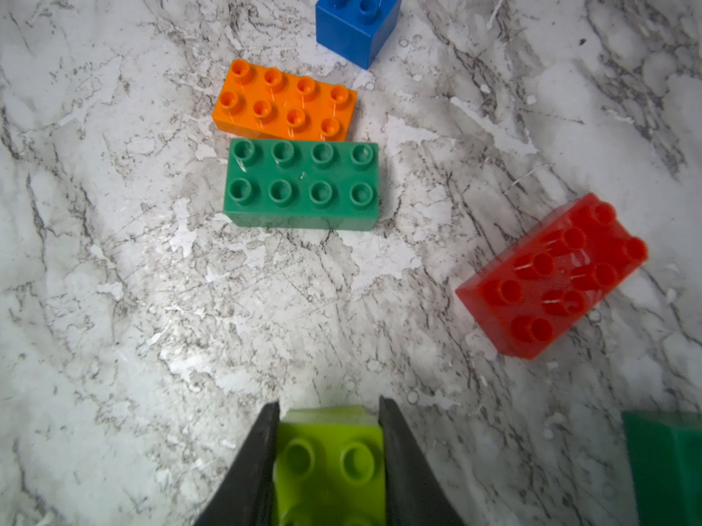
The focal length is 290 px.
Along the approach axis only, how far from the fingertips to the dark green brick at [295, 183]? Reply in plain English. The axial distance from the jaws to the dark green brick at [295, 183] is 5.8cm.
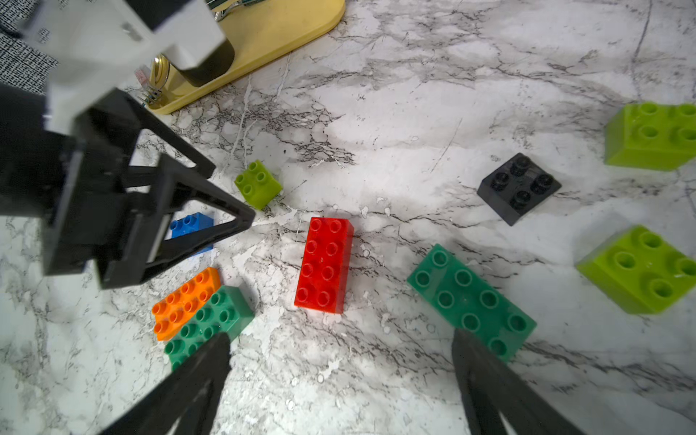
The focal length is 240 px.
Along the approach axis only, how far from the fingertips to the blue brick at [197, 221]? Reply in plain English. The axial distance from the jaws to the blue brick at [197, 221] is 14.2cm.
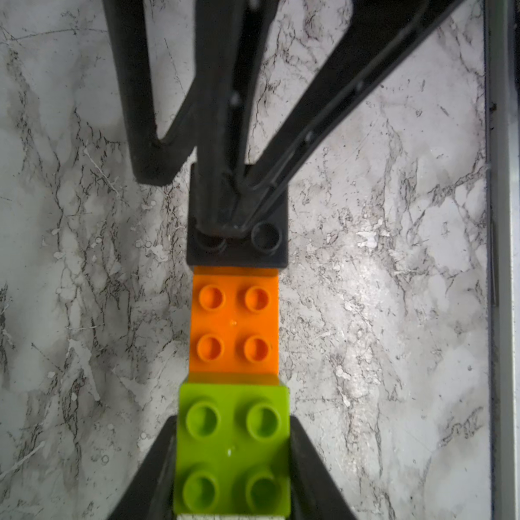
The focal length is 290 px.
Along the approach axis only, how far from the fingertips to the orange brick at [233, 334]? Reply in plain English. The axial distance from the jaws to the orange brick at [233, 334] is 1.3cm.
